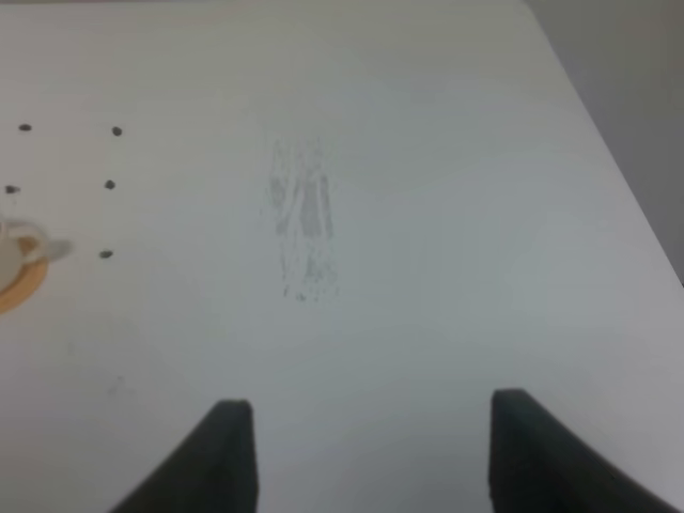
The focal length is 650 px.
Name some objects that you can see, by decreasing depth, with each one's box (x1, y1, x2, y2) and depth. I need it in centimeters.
1. round wooden coaster: [0, 238, 48, 314]; 43.0 cm
2. white cup: [0, 221, 48, 291]; 41.7 cm

